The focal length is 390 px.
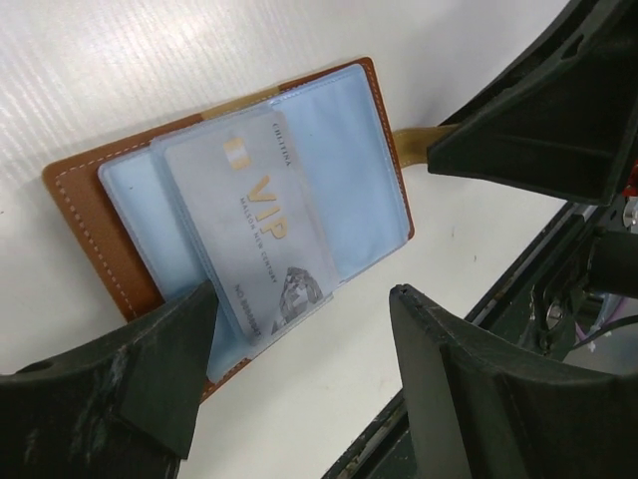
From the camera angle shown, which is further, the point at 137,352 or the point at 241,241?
the point at 241,241

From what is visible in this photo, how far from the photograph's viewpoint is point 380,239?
211mm

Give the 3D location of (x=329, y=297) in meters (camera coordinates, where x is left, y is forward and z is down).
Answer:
(-0.004, 0.191, 0.026)

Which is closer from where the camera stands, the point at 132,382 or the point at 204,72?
the point at 132,382

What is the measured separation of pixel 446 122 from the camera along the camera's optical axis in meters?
0.208

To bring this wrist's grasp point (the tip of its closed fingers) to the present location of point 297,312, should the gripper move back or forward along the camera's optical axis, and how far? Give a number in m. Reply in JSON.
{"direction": "forward", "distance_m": 0.029}

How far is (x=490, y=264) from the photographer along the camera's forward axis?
0.991ft

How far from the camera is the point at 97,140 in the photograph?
0.137 metres

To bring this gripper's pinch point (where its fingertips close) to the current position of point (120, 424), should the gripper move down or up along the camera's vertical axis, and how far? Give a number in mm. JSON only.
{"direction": "down", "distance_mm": 18}

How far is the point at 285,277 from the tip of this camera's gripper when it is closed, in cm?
2.6

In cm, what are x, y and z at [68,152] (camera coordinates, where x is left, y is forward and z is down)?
(8.7, 13.3, -3.2)

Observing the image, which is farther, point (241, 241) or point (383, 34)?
point (383, 34)

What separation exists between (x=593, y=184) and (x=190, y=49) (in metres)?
0.175

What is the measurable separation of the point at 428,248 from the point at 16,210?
0.694ft

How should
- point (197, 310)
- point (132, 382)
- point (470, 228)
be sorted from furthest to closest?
point (470, 228) → point (197, 310) → point (132, 382)

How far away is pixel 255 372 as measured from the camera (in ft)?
0.626

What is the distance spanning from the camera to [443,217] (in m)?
0.257

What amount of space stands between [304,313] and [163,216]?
0.248ft

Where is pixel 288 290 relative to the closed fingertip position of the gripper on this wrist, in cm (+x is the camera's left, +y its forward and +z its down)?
(0.8, 2.5, 0.2)

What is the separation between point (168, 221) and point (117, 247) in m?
0.020

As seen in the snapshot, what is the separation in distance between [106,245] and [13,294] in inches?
1.27

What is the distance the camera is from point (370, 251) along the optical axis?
0.683ft

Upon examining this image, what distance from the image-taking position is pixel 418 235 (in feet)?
0.805

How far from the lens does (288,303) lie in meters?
0.175

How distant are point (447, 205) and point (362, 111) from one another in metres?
0.101

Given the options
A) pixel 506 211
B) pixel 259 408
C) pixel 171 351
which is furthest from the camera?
pixel 506 211

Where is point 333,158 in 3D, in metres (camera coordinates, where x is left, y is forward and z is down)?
(-0.006, 0.185, -0.041)
